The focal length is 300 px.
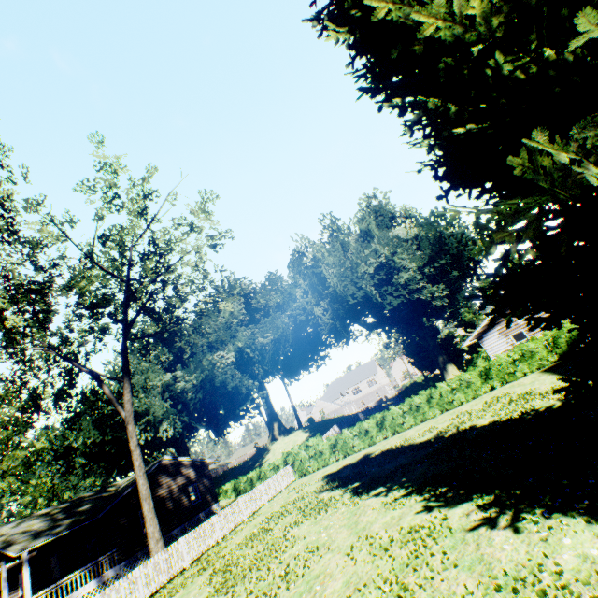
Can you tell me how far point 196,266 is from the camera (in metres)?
22.6

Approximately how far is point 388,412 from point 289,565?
15.6 meters

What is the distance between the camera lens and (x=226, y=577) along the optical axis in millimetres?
11070

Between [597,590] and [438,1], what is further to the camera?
[438,1]

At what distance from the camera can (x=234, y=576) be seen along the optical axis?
10.8 m

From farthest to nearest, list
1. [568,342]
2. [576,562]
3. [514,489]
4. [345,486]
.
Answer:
[568,342], [345,486], [514,489], [576,562]

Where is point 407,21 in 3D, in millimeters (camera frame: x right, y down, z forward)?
(2681, -6846, 7363)

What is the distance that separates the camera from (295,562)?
9.19 m

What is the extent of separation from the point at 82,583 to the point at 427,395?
1112 inches

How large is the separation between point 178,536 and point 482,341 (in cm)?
3000

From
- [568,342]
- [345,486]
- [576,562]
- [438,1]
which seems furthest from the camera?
[568,342]

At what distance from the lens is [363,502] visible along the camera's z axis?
1178 centimetres

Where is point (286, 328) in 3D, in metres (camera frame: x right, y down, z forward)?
(-1.88, 4.38, 44.47)

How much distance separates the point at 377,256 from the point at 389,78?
64.7ft

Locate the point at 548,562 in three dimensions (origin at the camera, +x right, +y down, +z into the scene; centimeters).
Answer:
(389, 412, 467)

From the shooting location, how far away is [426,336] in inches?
1443

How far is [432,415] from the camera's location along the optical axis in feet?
73.2

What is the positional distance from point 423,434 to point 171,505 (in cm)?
2205

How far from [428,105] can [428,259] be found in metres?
26.1

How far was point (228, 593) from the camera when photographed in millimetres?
9648

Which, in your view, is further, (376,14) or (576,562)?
(376,14)

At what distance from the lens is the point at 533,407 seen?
12477mm

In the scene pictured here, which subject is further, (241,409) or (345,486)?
(241,409)
